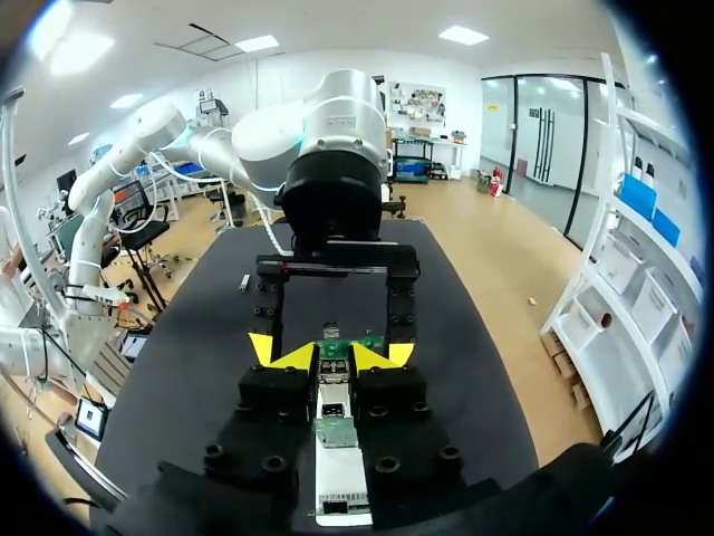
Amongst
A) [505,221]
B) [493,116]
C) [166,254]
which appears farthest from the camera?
[493,116]

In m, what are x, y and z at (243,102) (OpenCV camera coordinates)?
(-1.741, -2.793, 3.212)

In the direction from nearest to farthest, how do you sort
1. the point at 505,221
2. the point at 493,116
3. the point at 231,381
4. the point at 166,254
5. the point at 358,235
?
the point at 358,235 → the point at 231,381 → the point at 166,254 → the point at 505,221 → the point at 493,116

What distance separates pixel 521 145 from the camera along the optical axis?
2.884 meters

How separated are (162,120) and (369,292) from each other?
63.5 cm

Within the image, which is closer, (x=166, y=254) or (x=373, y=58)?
(x=166, y=254)

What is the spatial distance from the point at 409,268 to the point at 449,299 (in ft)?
1.043

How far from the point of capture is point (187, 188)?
13.099ft

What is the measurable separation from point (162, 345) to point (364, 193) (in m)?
0.479

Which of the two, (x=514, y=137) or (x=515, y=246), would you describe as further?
(x=514, y=137)

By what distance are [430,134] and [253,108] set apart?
125.25 inches

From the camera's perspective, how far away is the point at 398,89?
322.9 centimetres

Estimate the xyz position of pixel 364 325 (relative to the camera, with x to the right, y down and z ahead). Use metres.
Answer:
(0.038, 0.114, 0.401)

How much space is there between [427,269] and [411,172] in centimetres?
363.8

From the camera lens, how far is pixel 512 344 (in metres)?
1.092

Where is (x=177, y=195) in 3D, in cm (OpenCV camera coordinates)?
(-349.9, -136.8, 399.9)

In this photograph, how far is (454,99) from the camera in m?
3.269

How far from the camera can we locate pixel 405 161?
359.9 cm

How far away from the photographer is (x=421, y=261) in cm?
55.0

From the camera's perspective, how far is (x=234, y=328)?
397mm

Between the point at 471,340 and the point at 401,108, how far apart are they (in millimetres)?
4244

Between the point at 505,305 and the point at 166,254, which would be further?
the point at 166,254

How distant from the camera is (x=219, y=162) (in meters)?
0.378
